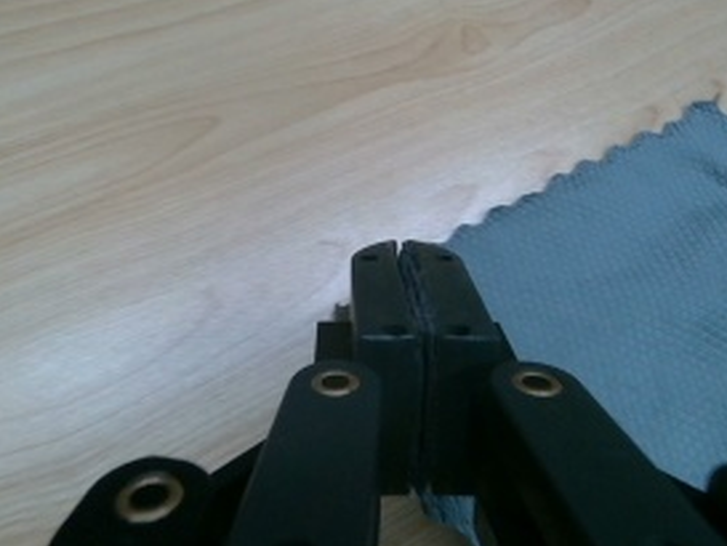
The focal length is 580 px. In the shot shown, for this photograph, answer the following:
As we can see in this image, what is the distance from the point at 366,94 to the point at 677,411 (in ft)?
0.476

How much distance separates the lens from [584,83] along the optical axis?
0.730ft

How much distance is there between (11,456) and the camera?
0.151 m

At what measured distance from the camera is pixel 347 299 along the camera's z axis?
7.02 inches

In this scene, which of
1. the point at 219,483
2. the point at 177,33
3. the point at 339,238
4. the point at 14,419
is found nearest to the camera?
the point at 219,483

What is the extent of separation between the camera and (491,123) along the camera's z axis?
0.690ft

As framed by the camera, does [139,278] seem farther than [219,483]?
Yes

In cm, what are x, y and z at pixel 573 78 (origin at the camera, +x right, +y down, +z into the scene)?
(8.1, -7.5, 22.3)

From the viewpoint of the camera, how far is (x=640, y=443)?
0.556 ft

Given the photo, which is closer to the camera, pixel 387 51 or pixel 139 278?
pixel 139 278

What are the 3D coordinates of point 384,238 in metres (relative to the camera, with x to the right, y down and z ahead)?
(0.007, -0.011, 0.188)

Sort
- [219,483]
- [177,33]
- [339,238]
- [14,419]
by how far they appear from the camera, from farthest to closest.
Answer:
[177,33] > [339,238] > [14,419] > [219,483]

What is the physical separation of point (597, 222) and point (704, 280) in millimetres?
38

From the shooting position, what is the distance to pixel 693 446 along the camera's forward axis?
0.558 feet

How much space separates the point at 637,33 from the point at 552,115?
6.2cm

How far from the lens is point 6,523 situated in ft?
0.474

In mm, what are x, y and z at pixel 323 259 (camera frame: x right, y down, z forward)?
(-13, -4, 182)

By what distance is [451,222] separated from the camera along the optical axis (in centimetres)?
19.2

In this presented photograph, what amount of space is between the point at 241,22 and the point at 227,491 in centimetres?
19.9

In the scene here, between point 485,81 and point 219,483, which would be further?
point 485,81

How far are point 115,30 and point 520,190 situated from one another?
161 millimetres

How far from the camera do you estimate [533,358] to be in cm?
17.6

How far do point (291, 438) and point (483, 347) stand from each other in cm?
3.2
